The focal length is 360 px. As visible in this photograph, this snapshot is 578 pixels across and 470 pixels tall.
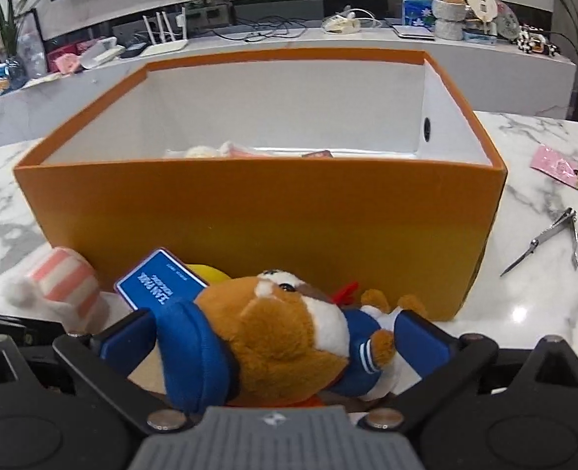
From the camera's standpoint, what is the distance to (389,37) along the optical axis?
121.3 cm

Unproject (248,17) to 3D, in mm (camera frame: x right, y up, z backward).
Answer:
(-172, 985, -1460)

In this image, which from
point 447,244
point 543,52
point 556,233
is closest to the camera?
point 447,244

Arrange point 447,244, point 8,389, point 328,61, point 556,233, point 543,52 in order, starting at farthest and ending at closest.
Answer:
point 543,52, point 328,61, point 556,233, point 447,244, point 8,389

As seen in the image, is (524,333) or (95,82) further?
(95,82)

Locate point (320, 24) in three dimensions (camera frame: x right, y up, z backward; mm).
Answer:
(145, 887, -1381)

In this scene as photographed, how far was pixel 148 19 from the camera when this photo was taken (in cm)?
144.8

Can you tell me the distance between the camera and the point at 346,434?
0.174ft

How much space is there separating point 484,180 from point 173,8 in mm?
1738

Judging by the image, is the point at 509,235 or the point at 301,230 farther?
the point at 509,235

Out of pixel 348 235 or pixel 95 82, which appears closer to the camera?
pixel 348 235

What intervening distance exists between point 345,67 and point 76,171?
0.27 m

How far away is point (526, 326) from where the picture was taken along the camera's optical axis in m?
0.21

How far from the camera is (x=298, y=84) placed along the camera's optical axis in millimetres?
362

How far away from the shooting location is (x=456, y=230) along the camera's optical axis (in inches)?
7.23

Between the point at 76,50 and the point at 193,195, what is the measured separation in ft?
6.27

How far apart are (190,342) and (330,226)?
108 mm

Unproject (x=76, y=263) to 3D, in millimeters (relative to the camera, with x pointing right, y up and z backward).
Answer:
(-147, -21, -226)

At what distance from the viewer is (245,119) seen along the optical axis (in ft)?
1.29

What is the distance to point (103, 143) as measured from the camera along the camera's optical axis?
305 millimetres

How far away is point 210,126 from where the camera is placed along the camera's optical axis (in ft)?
1.32

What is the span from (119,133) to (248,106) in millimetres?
142

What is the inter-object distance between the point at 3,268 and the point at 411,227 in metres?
0.38
